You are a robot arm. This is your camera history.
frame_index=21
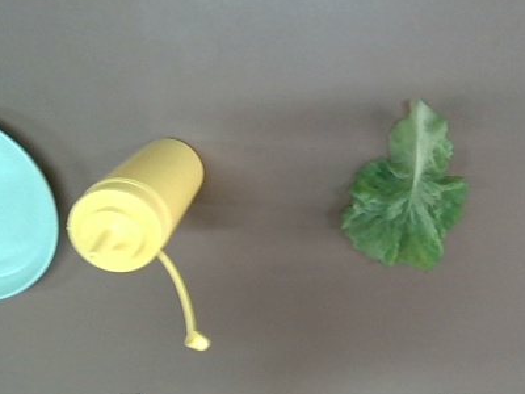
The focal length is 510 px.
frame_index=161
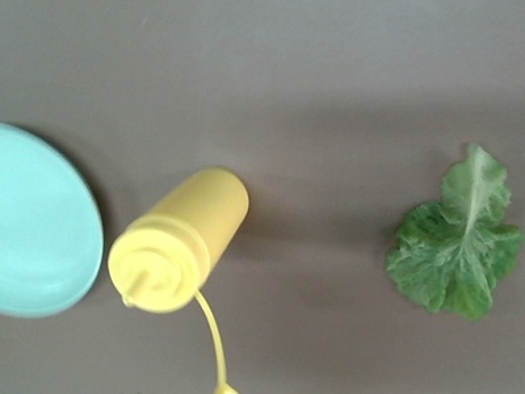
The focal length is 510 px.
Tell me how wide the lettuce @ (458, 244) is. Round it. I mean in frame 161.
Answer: 0.11 metres
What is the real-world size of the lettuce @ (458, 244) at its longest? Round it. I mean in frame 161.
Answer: 0.16 metres
